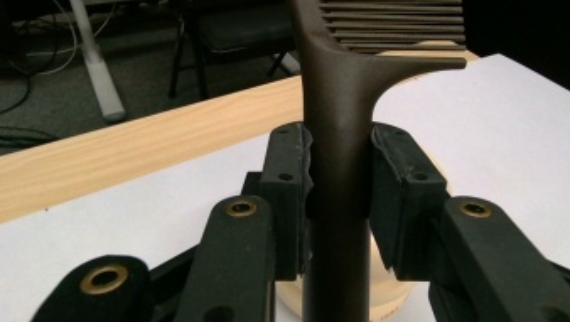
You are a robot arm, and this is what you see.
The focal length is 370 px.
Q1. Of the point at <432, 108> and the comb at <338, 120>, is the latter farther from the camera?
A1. No

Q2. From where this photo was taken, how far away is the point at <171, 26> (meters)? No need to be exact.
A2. 1.83 m from the camera.

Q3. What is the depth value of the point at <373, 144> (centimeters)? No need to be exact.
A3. Depth: 10 cm.

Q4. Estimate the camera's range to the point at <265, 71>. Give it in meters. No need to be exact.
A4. Looks like 1.58 m.

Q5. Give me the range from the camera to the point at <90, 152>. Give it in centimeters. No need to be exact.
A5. Its depth is about 35 cm.

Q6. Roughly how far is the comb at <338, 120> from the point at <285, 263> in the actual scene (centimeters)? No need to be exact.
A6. They're about 4 cm apart.

